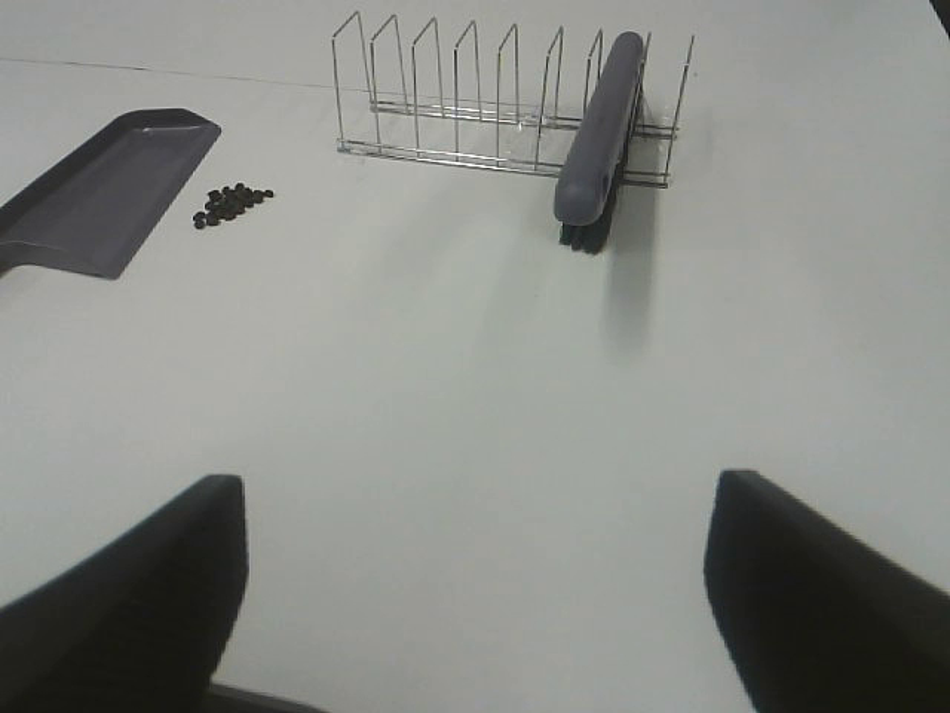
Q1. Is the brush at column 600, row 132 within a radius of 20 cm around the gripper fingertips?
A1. no

